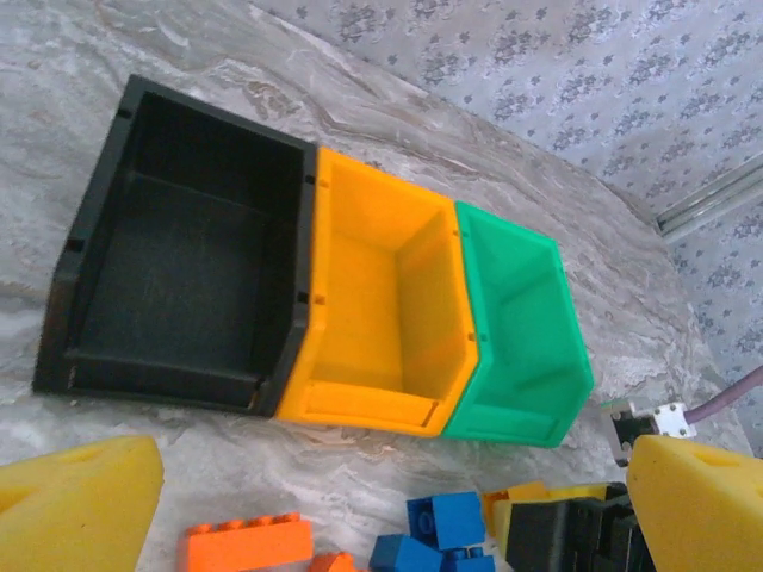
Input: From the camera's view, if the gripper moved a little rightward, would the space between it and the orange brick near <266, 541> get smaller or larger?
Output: Larger
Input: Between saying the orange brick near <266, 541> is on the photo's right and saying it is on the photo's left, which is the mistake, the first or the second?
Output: The first
